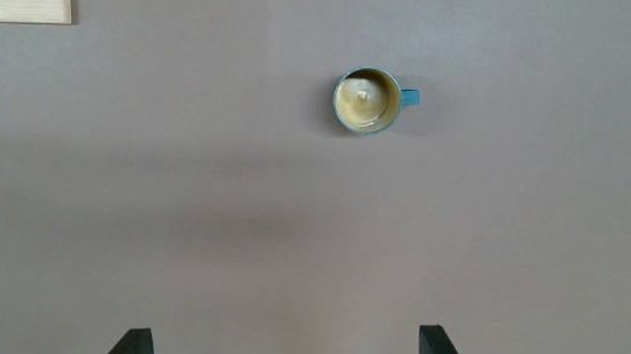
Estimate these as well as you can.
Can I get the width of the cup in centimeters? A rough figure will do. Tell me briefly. About 9 centimeters.
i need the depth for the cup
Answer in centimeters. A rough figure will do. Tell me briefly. About 63 centimeters from the camera.
